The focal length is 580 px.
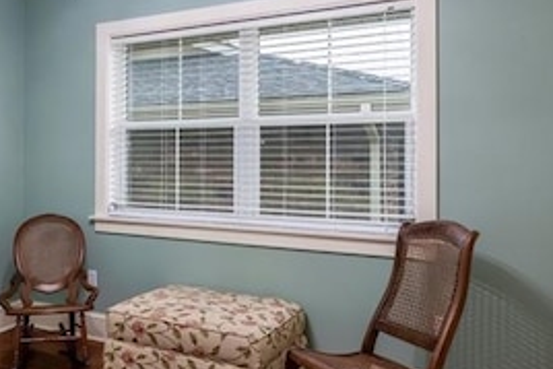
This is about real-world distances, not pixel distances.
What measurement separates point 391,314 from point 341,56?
1310 mm

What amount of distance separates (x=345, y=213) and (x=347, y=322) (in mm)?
553

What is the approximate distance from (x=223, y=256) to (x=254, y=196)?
1.27 ft

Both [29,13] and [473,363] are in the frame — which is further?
[29,13]

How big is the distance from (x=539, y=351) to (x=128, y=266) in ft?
7.02

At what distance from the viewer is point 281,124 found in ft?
10.7

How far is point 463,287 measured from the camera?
249 centimetres

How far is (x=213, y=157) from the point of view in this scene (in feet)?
11.3

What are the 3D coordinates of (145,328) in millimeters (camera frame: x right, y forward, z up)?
(-647, 2756, -701)

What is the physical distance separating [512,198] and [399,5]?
3.44 feet

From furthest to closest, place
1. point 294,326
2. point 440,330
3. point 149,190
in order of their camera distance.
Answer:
point 149,190
point 294,326
point 440,330

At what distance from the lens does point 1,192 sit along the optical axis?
11.8 ft

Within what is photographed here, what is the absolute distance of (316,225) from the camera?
3.19 metres

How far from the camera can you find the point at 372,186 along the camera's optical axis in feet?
10.3

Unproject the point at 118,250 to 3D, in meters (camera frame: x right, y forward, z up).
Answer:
(-1.01, 3.55, -0.42)

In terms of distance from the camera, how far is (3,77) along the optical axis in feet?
11.7

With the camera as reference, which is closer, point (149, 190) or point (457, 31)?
point (457, 31)

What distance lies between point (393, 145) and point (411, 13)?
2.13 ft

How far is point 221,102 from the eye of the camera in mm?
3414

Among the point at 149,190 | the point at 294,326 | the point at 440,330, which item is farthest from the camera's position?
the point at 149,190

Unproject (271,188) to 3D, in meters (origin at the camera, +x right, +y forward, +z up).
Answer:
(-0.06, 3.33, -0.02)

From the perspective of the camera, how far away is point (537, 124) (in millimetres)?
2812
